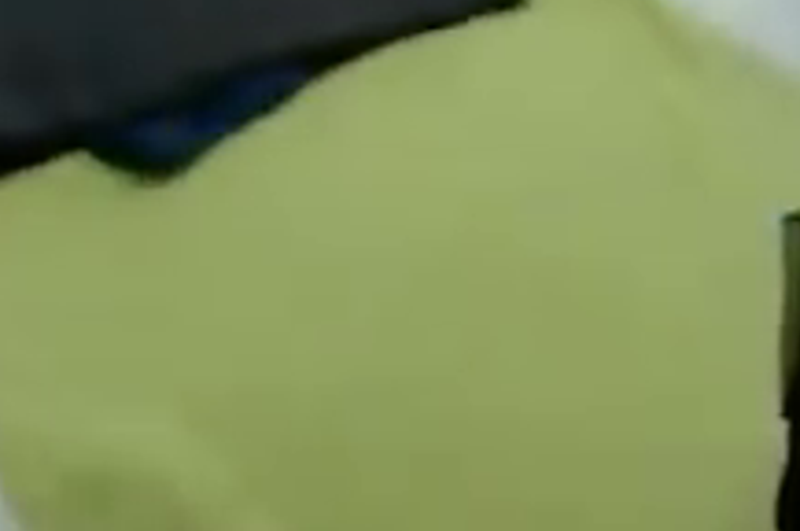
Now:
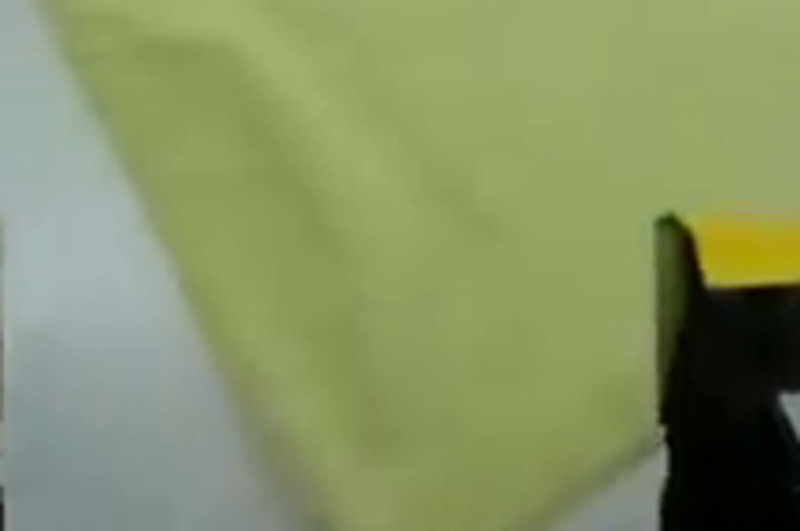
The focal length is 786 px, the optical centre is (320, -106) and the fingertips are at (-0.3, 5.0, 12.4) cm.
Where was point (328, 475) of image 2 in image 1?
out of view
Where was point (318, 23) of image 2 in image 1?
[240, 426]
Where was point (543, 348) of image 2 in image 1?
out of view
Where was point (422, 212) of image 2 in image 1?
out of view
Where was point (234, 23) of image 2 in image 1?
[152, 440]
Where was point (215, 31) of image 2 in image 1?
[134, 450]
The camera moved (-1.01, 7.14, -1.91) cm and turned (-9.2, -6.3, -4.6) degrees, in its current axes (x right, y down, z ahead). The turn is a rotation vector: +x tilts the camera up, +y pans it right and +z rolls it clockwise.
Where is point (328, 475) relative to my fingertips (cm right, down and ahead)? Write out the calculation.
Match in image 1: out of view, so can't triangulate
Estimated depth ≈ 11.4 cm
Right of the camera ≈ 0.2 cm
Down from the camera ≈ 10.5 cm
Offset = (right, down, depth) - fingertips = (0.2, 10.5, 11.4) - (-0.3, 5.0, 12.4) = (0.5, 5.5, -1.0) cm
Between the fingers? no
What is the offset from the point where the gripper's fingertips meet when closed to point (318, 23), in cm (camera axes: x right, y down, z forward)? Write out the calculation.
Match in image 1: (240, 426)
Lens distortion: too large to triangulate
Estimated depth ≈ 20.1 cm
Right of the camera = (x - centre x) × depth / focal length = (318 - 320) × 20.1 / 786 = -0.1 cm
Down from the camera = (y - centre y) × depth / focal length = (23 - (-106)) × 20.1 / 786 = 3.3 cm
Offset = (right, down, depth) - fingertips = (-0.1, 3.3, 20.1) - (-0.3, 5.0, 12.4) = (0.2, -1.7, 7.7) cm
Between the fingers? no
